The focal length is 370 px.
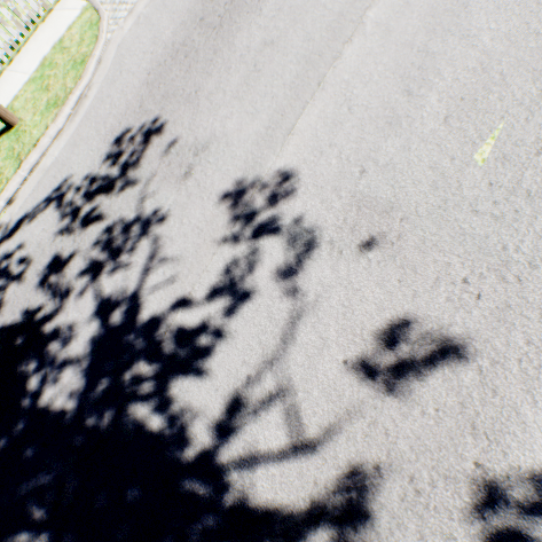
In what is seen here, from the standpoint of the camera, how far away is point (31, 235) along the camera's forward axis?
5.52 m

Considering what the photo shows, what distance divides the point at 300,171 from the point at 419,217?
4.49 ft

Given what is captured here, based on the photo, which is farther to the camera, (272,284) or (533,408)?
(272,284)

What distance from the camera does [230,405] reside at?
3.26 meters

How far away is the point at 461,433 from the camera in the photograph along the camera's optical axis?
2.56m

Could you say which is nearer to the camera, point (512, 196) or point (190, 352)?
point (512, 196)

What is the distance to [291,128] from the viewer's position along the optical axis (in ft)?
14.1

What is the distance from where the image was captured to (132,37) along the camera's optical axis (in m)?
6.64

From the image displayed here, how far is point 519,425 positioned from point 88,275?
4.69 metres

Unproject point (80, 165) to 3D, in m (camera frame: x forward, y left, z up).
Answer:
(5.74, 2.97, 1.63)

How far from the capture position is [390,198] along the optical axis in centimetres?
349

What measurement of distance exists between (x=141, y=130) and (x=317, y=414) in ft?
15.4

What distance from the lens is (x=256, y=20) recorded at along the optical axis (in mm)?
5401

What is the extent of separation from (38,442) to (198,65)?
537 cm

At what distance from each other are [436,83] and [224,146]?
2.42 metres

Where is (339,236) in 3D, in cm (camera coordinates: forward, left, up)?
(353, -65, 32)

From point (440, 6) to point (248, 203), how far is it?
9.87 ft

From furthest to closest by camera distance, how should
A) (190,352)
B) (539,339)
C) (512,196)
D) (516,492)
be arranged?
(190,352), (512,196), (539,339), (516,492)

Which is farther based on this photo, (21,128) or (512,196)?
(21,128)

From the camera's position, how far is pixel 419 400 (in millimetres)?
2730

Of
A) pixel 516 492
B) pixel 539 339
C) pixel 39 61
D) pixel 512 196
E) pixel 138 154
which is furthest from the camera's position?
pixel 39 61

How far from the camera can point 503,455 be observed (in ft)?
7.95

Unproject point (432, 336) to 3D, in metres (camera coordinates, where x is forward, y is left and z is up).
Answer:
(2.88, -1.26, -0.52)
